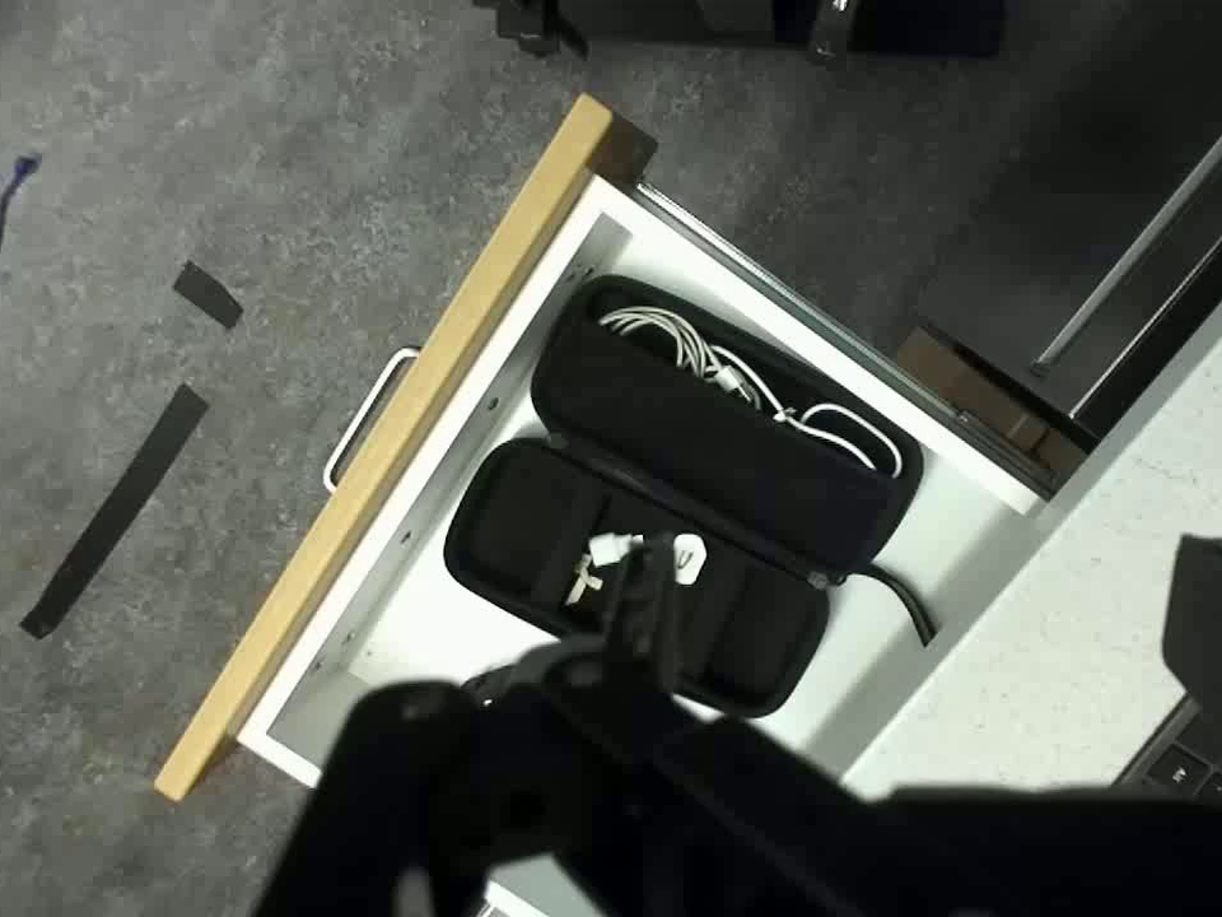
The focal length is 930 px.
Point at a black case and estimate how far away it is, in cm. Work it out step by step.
Pixel: (663, 460)
Endpoints: (547, 429), (833, 582)
Size in the image = √((833 - 547)² + (582 - 429)²) = 324 px
Physical size ≈ 19.4 cm
Depth = focal length · physical size / size in the image = 930 · 19.4 / 324 = 55.7 cm
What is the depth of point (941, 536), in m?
0.559
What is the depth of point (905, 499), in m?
0.545
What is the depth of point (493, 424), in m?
0.555
